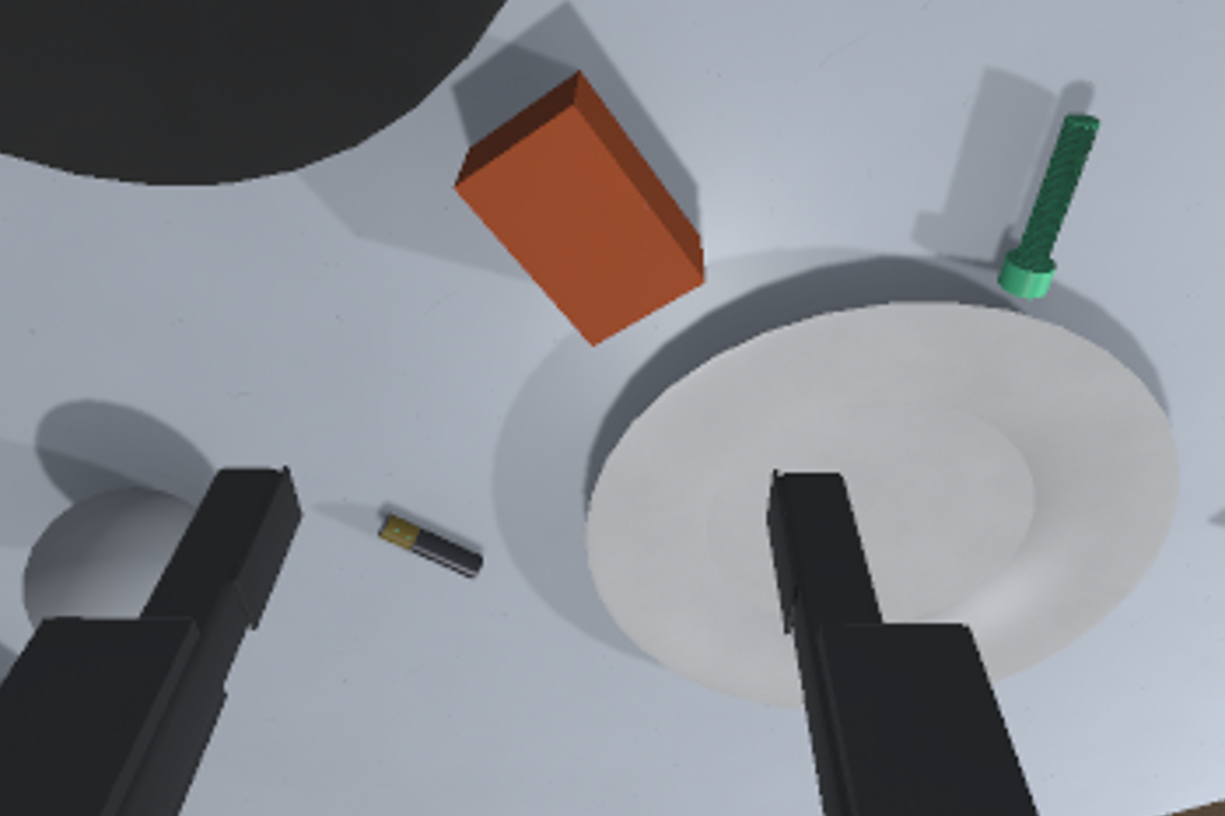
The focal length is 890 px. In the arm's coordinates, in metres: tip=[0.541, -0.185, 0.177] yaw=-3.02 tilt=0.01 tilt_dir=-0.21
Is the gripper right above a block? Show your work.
Block: pixel (582, 211)
Where the gripper would land: (571, 222)
Gap right in the image ≈ 0.003 m
Gap up in the image ≈ 0.003 m
Image right, in the arm's axes = (cos(yaw), sin(yaw)) = (cos(-3.02), sin(-3.02)) = (-0.993, -0.121)
Image up, in the arm's axes = (-sin(yaw), cos(yaw)) = (0.121, -0.993)
Move = gap right × image right + gap up × image up = 0.003 × (-0.993, -0.121) + 0.003 × (0.121, -0.993) = (-0.003, -0.003) m
New position = tip + move = (0.541, -0.185) + (-0.003, -0.003) = (0.538, -0.188) m
Length of the move = √((-0.003)² + (-0.003)²) = 0.004 m
Lined up (within 0.02 m)? 0.004 < 0.02, so yes
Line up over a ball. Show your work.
Ball: pixel (103, 555)
Where the gripper would land: (571, 222)
Gap right in the image ≈ -0.165 m
Gap up in the image ≈ -0.122 m
Image right, in the arm's axes = (cos(yaw), sin(yaw)) = (cos(-3.02), sin(-3.02)) = (-0.993, -0.121)
Image up, in the arm's axes = (-sin(yaw), cos(yaw)) = (0.121, -0.993)
Move = gap right × image right + gap up × image up = -0.165 × (-0.993, -0.121) + (-0.122) × (0.121, -0.993) = (0.149, 0.141) m
New position = tip + move = (0.541, -0.185) + (0.149, 0.141) = (0.690, -0.044) m
Length of the move = √(0.149² + 0.141²) = 0.205 m
Already lined up (within 0.02 m)? 0.205 ≥ 0.02, so no
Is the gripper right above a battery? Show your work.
Battery: pixel (432, 548)
Where the gripper would land: (571, 222)
Gap right in the image ≈ -0.062 m
Gap up in the image ≈ -0.160 m
Image right, in the arm's axes = (cos(yaw), sin(yaw)) = (cos(-3.02), sin(-3.02)) = (-0.993, -0.121)
Image up, in the arm's axes = (-sin(yaw), cos(yaw)) = (0.121, -0.993)
Move = gap right × image right + gap up × image up = -0.062 × (-0.993, -0.121) + (-0.160) × (0.121, -0.993) = (0.042, 0.166) m
New position = tip + move = (0.541, -0.185) + (0.042, 0.166) = (0.583, -0.019) m
Length of the move = √(0.042² + 0.166²) = 0.171 m
Lined up (within 0.02 m)? 0.171 ≥ 0.02, so no
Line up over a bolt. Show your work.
Bolt: pixel (1048, 208)
Where the gripper would land: (571, 222)
Gap right in the image ≈ 0.144 m
Gap up in the image ≈ -0.002 m
Image right, in the arm's axes = (cos(yaw), sin(yaw)) = (cos(-3.02), sin(-3.02)) = (-0.993, -0.121)
Image up, in the arm's axes = (-sin(yaw), cos(yaw)) = (0.121, -0.993)
Move = gap right × image right + gap up × image up = 0.144 × (-0.993, -0.121) + (-0.002) × (0.121, -0.993) = (-0.143, -0.015) m
New position = tip + move = (0.541, -0.185) + (-0.143, -0.015) = (0.398, -0.200) m
Length of the move = √((-0.143)² + (-0.015)²) = 0.144 m
Already lined up (within 0.02 m)? 0.144 ≥ 0.02, so no
